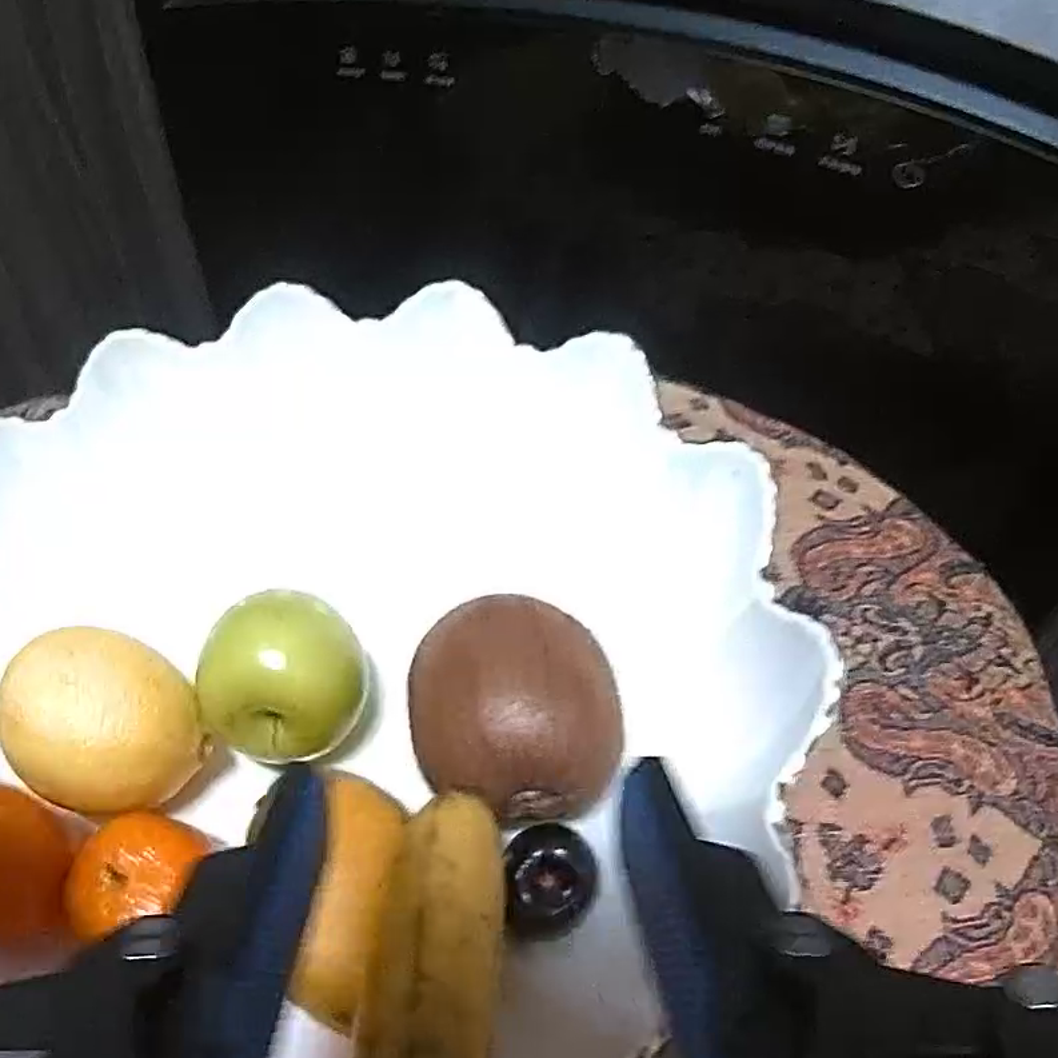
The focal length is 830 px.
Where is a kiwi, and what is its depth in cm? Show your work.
Location: (516, 707)
Edges: (509, 596), (520, 823)
Apparent size = √((520 - 509)² + (823 - 596)²) = 227 px
True size ≈ 5.8 cm
Depth = focal length × true size / apparent size = 830 × 5.8 / 227 = 21.2 cm
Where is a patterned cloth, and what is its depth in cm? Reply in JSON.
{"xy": [914, 658], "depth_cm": 24.9}
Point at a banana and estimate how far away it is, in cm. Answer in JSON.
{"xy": [434, 994], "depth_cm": 13.6}
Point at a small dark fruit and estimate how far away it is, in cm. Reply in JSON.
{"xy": [547, 881], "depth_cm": 18.6}
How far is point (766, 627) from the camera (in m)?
0.20
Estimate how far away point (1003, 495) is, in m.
0.33
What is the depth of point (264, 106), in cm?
41.3
